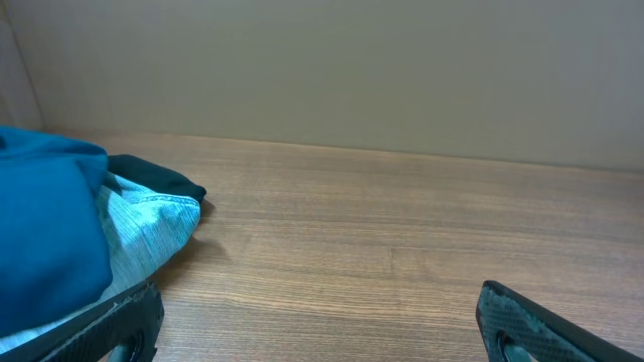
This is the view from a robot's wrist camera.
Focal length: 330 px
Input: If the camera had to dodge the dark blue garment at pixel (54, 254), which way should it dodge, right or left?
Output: right
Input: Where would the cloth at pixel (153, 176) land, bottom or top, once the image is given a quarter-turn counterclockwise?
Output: bottom
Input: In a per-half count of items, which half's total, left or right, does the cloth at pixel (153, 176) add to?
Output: left
